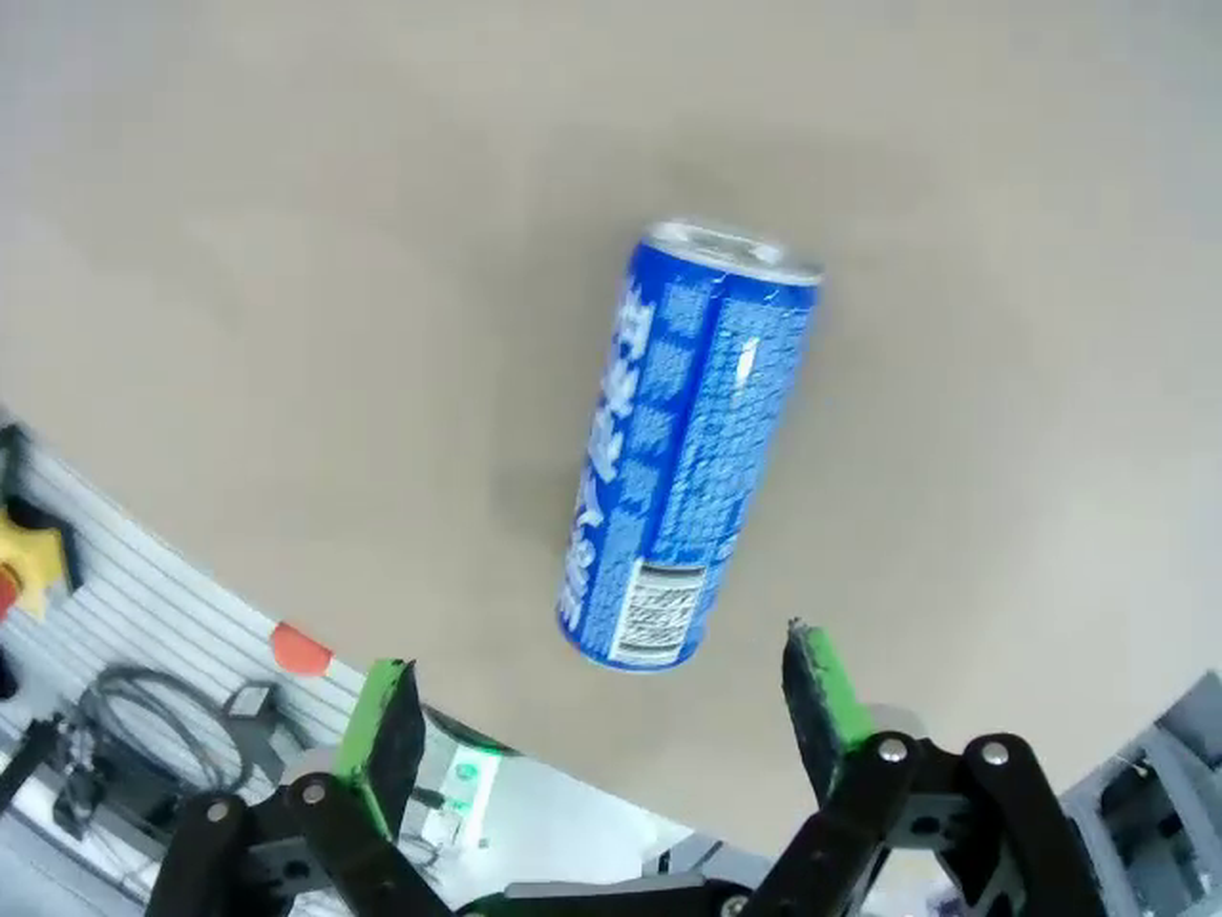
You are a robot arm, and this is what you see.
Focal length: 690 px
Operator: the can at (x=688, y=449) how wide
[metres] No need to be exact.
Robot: The can at (x=688, y=449) measures 0.05 metres across.
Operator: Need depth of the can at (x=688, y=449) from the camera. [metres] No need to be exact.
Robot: The can at (x=688, y=449) appears at a camera distance of 0.18 metres.
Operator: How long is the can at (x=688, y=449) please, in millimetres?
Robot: The length of the can at (x=688, y=449) is about 142 millimetres.
